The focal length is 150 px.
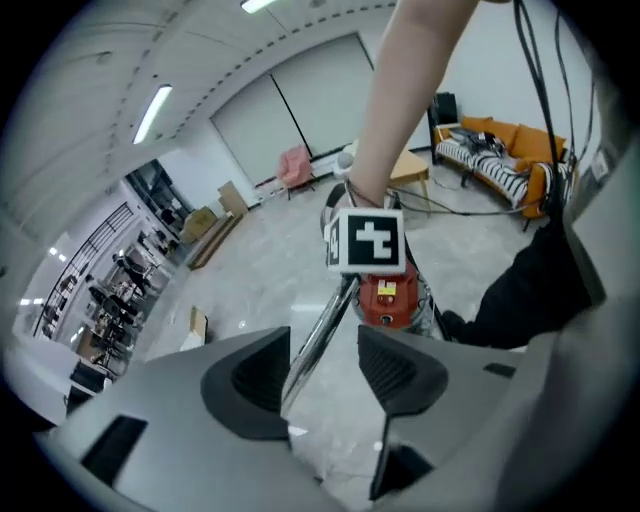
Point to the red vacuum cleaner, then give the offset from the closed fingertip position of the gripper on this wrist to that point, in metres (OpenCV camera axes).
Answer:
[387,300], offset (0.202, 0.094, 0.349)

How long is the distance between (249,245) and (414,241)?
2.19m

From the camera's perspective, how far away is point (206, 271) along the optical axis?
7.628 feet

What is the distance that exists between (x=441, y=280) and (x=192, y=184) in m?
5.55

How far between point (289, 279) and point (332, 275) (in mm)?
417

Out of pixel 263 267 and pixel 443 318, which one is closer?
pixel 443 318

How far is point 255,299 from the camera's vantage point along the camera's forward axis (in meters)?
1.34

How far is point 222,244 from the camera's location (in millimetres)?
2885

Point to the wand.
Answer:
(317, 334)

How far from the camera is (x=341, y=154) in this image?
2.35 meters

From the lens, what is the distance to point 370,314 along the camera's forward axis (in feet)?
1.59

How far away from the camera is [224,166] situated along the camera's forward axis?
298.0cm

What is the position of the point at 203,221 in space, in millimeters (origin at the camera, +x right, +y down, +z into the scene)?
(-3315, -939, 3515)

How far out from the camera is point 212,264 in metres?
2.40

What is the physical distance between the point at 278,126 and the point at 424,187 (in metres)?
3.03

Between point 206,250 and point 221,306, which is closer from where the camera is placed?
point 221,306

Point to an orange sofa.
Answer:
[500,149]

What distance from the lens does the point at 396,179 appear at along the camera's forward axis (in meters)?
1.00

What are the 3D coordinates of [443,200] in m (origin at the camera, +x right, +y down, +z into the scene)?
(1.203, -0.548, 1.229)

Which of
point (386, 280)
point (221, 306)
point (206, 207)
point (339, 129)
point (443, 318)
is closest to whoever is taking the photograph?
point (386, 280)
